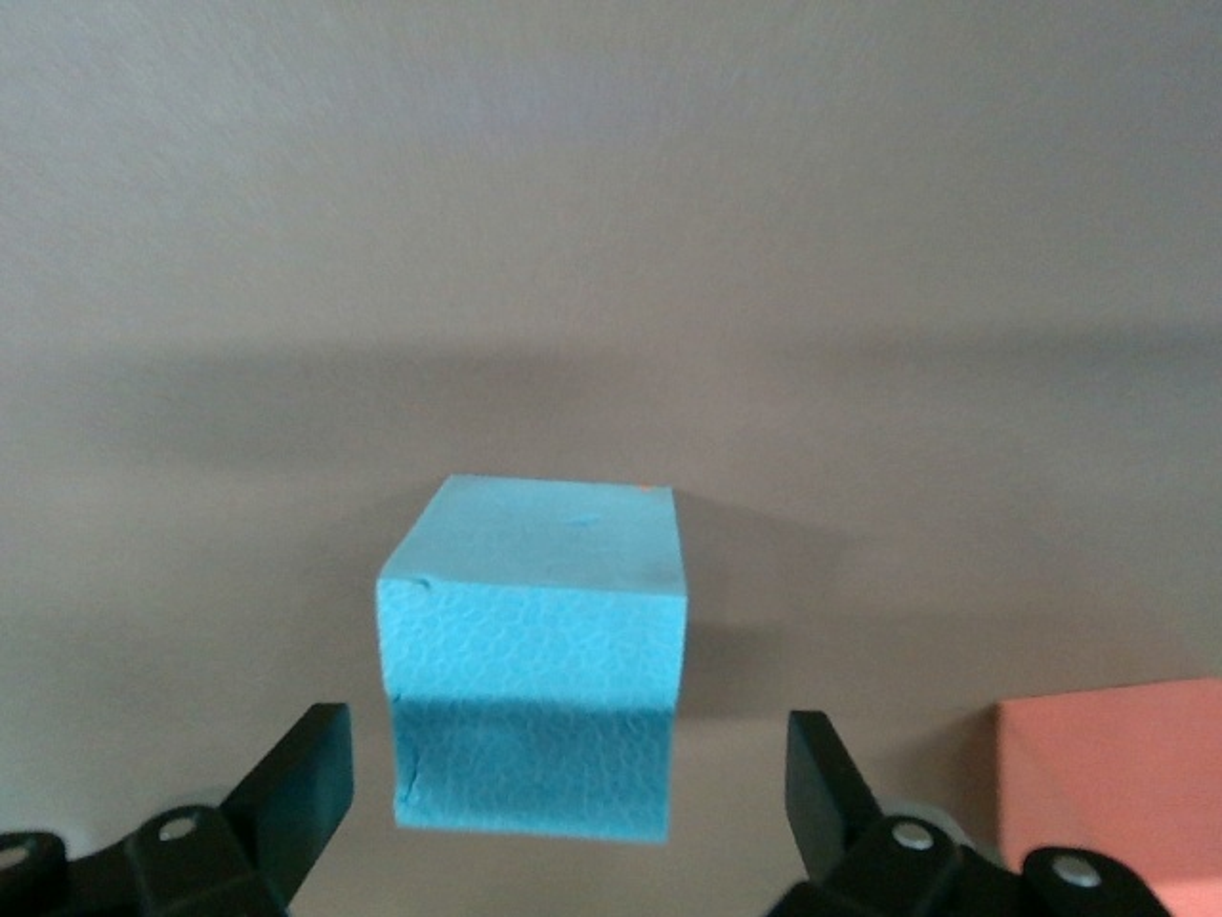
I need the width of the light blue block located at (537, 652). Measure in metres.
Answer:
About 0.058 metres.
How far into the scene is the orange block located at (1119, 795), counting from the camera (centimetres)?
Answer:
About 17.5 centimetres.
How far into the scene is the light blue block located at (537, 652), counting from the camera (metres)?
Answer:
About 0.139 metres.
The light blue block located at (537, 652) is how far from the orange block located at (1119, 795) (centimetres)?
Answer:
About 14.6 centimetres.
